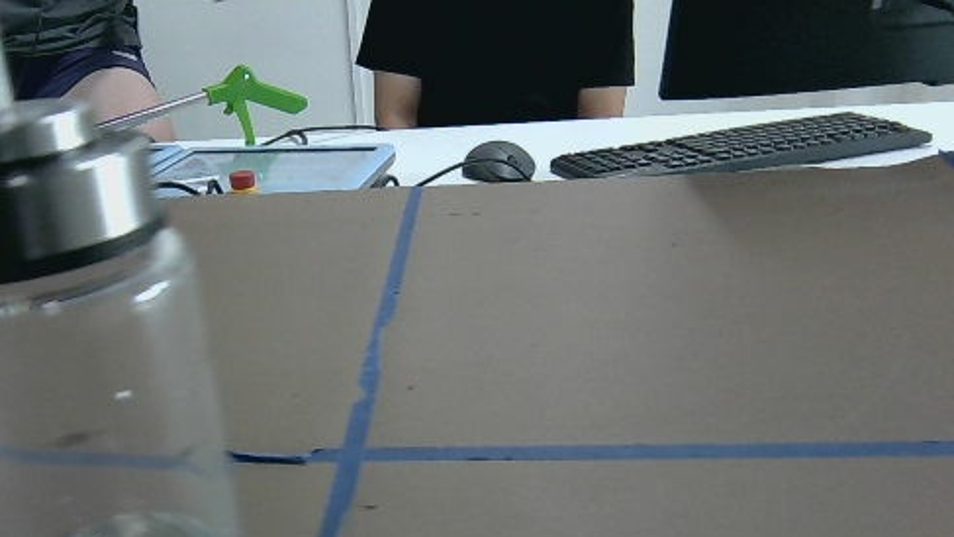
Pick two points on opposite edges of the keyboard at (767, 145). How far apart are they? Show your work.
Physical size: about 43.9 cm
Edge pixels: (562, 176), (907, 125)
Apparent size = sqrt((907 - 562)^2 + (176 - 125)^2) = 349 px
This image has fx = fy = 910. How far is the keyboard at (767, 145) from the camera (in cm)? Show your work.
Depth = focal length * physical size / apparent size = 910 * 43.9 / 349 = 114.5 cm
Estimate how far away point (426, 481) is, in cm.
35.9
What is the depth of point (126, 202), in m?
0.166
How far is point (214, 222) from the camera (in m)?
0.690
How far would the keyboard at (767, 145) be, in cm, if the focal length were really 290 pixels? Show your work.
Depth = focal length * physical size / apparent size = 290 * 43.9 / 349 = 36.5 cm
